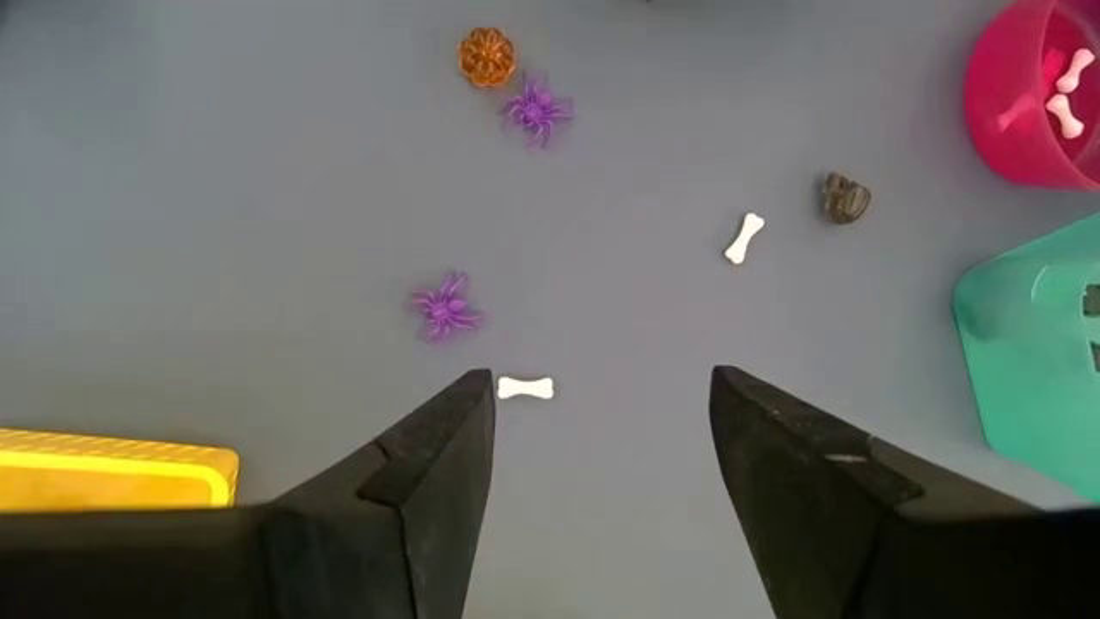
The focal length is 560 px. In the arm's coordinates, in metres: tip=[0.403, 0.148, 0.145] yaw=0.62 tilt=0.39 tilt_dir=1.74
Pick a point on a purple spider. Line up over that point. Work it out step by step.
Purple spider: pixel (449, 308)
Spot straight below the gripper: (516, 345)
Gap right in the image: about -0.029 m
Gap up in the image: about 0.016 m
Image right, in the arm's axes = (cos(yaw), sin(yaw)) = (cos(0.62), sin(0.62)) = (0.814, 0.581)
Image up, in the arm's axes = (-sin(yaw), cos(yaw)) = (-0.581, 0.814)
Move = gap right * image right + gap up * image up = -0.029 * (0.814, 0.581) + 0.016 * (-0.581, 0.814) = (-0.033, -0.004) m
New position = tip + move = (0.403, 0.148) + (-0.033, -0.004) = (0.370, 0.144) m
Distance to move = sqrt((-0.033)^2 + (-0.004)^2) = 0.033 m
Lined up before the move (within 0.02 m)? 0.033 >= 0.02, so no
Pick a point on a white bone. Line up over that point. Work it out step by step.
White bone: pixel (526, 387)
Spot straight below the gripper: (516, 345)
Gap right in the image: about 0.005 m
Gap up in the image: about -0.019 m
Image right, in the arm's axes = (cos(yaw), sin(yaw)) = (cos(0.62), sin(0.62)) = (0.814, 0.581)
Image up, in the arm's axes = (-sin(yaw), cos(yaw)) = (-0.581, 0.814)
Move = gap right * image right + gap up * image up = 0.005 * (0.814, 0.581) + (-0.019) * (-0.581, 0.814) = (0.015, -0.013) m
New position = tip + move = (0.403, 0.148) + (0.015, -0.013) = (0.418, 0.135) m
Distance to move = sqrt(0.015^2 + (-0.013)^2) = 0.01985 m
Lined up before the move (within 0.02 m)? 0.01985 < 0.02, so yes
